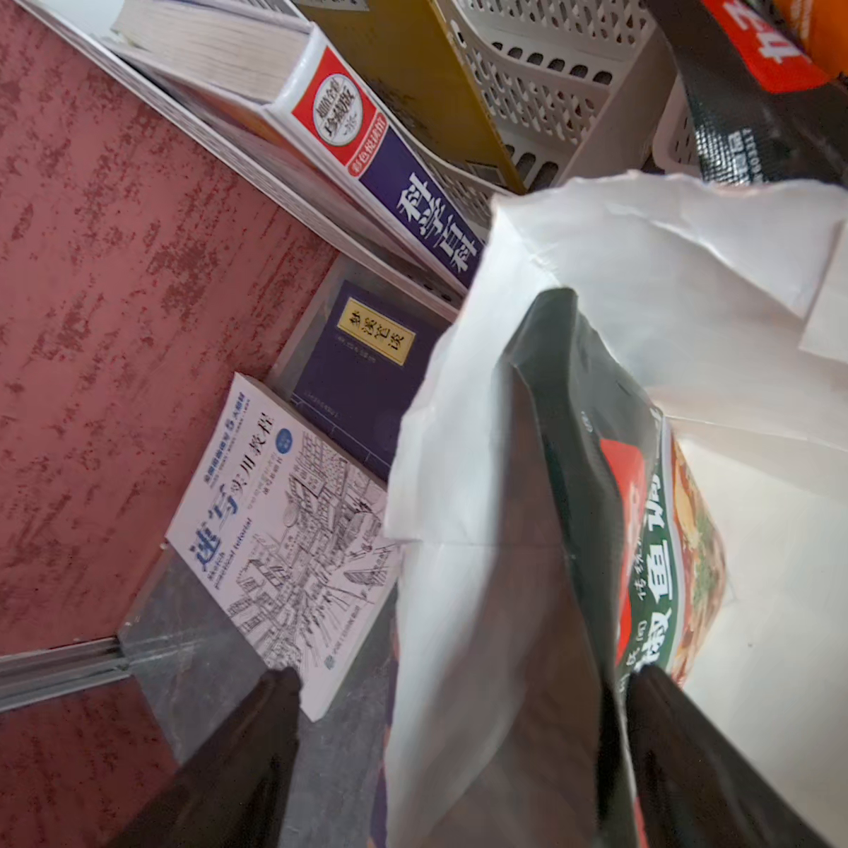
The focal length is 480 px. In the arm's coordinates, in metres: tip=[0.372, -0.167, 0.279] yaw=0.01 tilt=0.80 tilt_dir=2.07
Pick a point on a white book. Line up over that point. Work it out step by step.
White book: at (280, 543)
Where the gripper would land: (632, 580)
Error right in the image ≈ -0.309 m
Error up in the image ≈ 0.023 m
Image right, in the arm's axes = (cos(yaw), sin(yaw)) = (cos(0.01), sin(0.01)) = (1.000, 0.010)
Image up, in the arm's axes = (-sin(yaw), cos(yaw)) = (-0.010, 1.000)
Move = error right × image right + error up × image up = -0.309 × (1.000, 0.010) + 0.023 × (-0.010, 1.000) = (-0.309, 0.020) m
New position = tip + move = (0.372, -0.167) + (-0.309, 0.020) = (0.063, -0.147) m
Length of the move = √((-0.309)² + 0.020²) = 0.310 m
Lined up before moving (within 0.02 m)? 0.310 ≥ 0.02, so no
